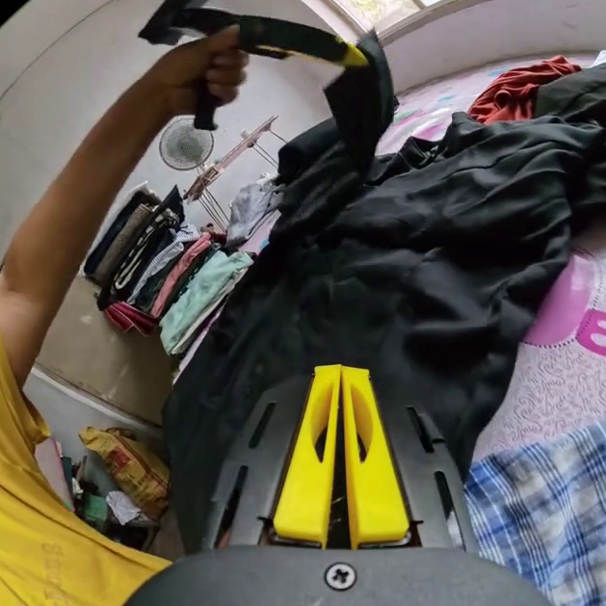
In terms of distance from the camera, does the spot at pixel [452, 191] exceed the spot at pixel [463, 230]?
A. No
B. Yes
B
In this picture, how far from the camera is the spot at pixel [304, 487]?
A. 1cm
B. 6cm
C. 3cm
B
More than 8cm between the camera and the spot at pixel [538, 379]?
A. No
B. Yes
B
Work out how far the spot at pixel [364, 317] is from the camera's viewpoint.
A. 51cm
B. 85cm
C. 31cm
C
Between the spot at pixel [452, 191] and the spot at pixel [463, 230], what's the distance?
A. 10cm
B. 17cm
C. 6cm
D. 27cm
A
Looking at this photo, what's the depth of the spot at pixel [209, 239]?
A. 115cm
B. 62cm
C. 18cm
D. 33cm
A
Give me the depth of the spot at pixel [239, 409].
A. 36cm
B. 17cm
A
